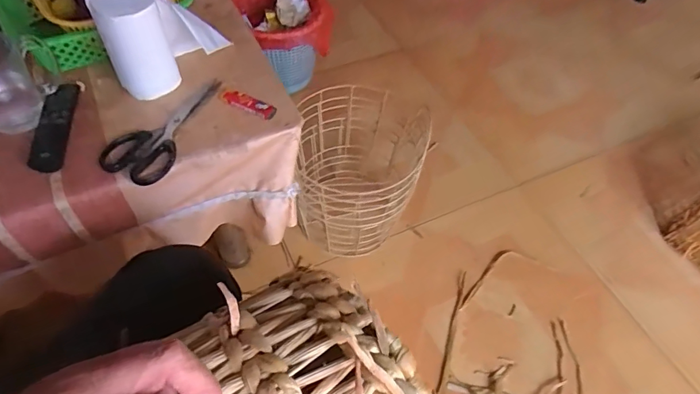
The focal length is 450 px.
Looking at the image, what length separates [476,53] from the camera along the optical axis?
4.699 ft

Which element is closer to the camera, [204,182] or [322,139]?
[204,182]

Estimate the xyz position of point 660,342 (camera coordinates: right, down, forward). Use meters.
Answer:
(0.643, 0.301, 0.929)

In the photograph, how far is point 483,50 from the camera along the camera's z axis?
1450 mm

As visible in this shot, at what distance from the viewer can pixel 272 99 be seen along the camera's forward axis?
0.63 meters

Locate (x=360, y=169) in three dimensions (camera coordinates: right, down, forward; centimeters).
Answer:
(2.4, -6.6, 107.6)

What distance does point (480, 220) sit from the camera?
3.418ft

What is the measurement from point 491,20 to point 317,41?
0.74 m

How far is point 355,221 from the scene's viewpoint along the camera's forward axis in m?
0.82

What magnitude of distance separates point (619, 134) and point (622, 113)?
90mm

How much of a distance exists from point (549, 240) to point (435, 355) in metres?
0.39

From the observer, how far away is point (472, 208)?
1058 millimetres

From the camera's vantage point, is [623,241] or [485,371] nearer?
[485,371]

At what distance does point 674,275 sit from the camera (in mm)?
1000

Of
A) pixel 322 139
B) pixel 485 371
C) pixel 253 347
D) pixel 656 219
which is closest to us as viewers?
pixel 253 347

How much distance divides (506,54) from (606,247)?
0.72 metres

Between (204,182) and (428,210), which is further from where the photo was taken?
(428,210)

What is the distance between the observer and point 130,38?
54.8cm

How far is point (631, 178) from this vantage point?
1.15 m

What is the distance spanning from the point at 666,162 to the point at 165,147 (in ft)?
4.03

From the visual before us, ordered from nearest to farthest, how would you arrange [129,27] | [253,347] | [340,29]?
[253,347] → [129,27] → [340,29]

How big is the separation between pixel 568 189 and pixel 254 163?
84.3cm

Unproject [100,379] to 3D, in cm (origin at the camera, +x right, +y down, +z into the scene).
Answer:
(-12.5, 9.1, 22.4)
